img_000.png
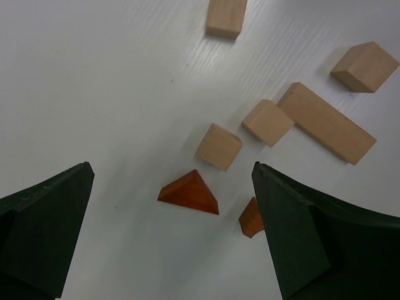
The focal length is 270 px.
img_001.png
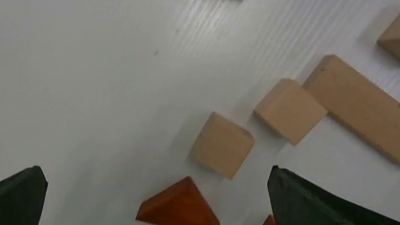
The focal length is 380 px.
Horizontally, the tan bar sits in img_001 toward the right.
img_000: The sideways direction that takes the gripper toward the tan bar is right.
